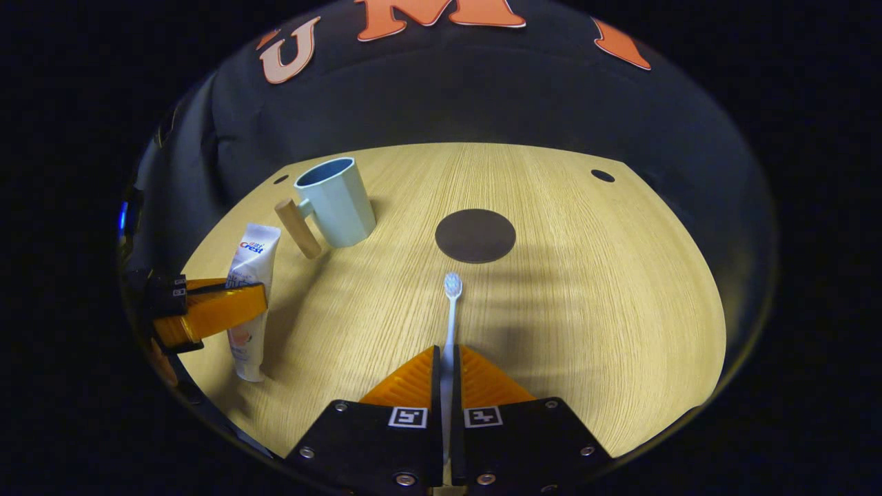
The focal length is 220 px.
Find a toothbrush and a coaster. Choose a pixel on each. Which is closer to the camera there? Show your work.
Toothbrush: at (450, 310), depth ~ 17.4 cm
Coaster: at (476, 235), depth ~ 24.9 cm
Depths: 17.4 < 24.9
Answer: toothbrush
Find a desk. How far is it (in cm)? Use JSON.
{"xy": [586, 290], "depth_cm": 18.1}
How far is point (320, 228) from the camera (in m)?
0.234
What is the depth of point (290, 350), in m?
0.162
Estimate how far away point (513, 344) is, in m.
0.157
